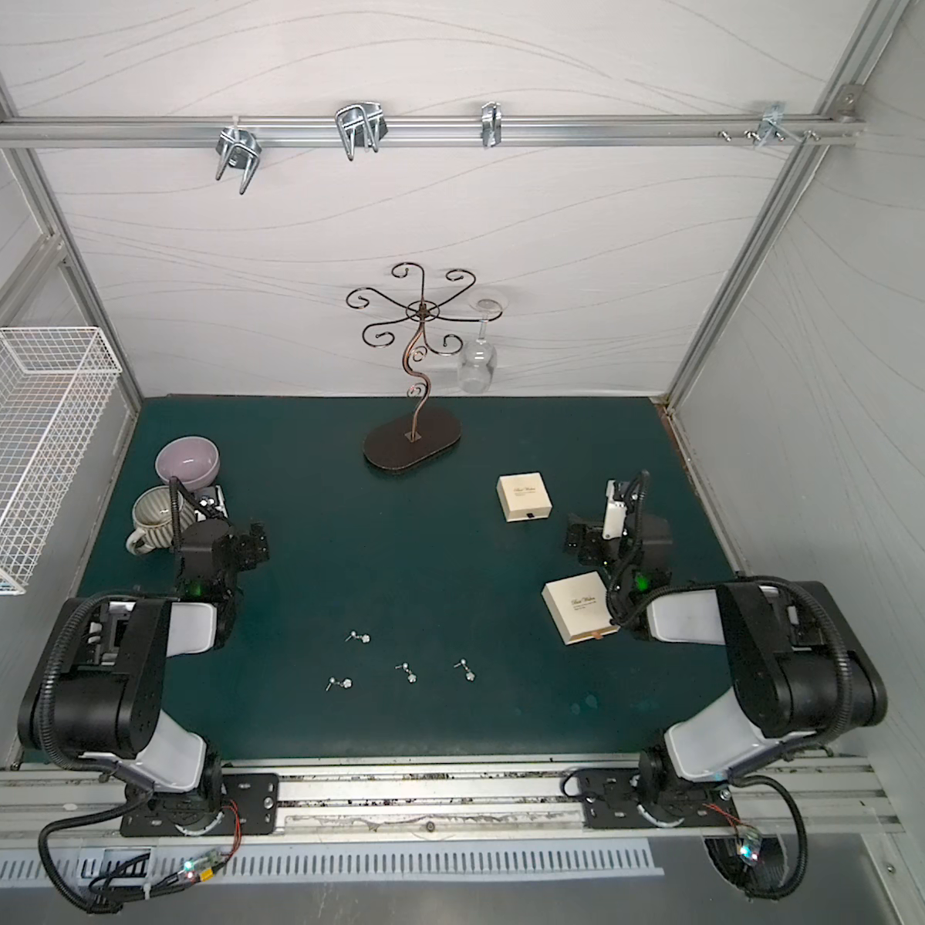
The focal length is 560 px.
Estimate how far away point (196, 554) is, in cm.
72.2
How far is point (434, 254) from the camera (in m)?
1.010
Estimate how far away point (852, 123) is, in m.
0.799
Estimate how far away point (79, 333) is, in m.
0.775
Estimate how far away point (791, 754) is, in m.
0.509
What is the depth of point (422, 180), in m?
0.914
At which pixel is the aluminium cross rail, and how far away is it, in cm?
(402, 129), 80.9 cm
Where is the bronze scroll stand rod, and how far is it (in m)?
(427, 393), 1.076 m
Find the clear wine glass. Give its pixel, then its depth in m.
(480, 359), 0.983 m
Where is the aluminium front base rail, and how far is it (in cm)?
(521, 801), 76.7 cm
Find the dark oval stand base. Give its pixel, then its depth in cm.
(399, 442), 114.3 cm
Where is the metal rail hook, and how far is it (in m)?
(491, 129), 0.802 m
